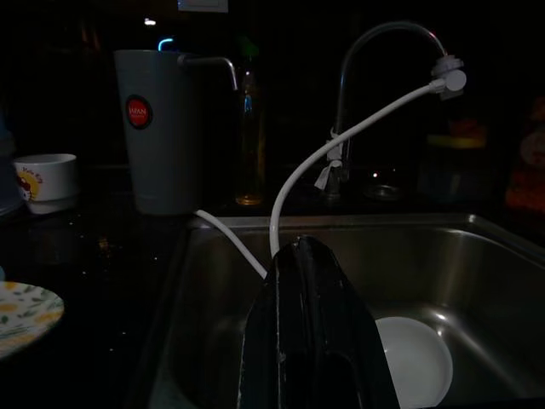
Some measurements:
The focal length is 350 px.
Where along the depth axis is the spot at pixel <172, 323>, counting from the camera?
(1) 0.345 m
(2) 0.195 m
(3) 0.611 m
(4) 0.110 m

1

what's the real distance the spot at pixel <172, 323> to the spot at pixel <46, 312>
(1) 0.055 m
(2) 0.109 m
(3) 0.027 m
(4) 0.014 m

2

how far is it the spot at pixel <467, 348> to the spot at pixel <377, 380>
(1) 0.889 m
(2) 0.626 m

2

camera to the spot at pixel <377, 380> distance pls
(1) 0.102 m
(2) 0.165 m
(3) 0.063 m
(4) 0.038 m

3

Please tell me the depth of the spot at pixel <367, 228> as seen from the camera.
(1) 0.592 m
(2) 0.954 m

1

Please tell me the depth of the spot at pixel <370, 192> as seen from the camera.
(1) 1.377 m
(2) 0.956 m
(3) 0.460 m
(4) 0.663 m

4

